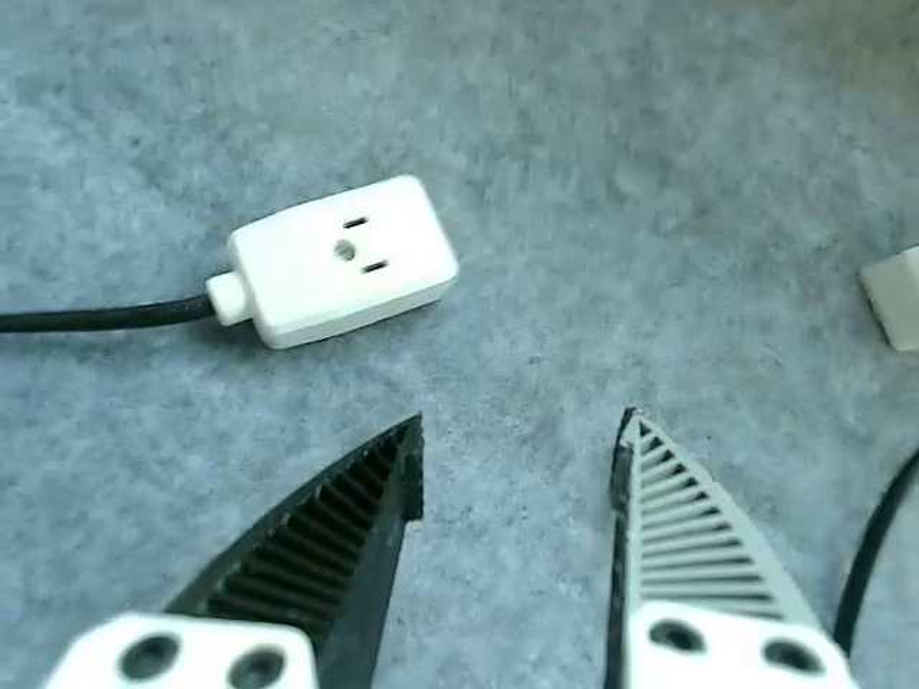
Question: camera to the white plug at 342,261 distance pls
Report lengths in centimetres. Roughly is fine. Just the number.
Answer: 15

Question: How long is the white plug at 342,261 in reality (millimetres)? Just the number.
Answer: 57

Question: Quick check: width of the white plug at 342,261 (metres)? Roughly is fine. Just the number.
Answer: 0.03

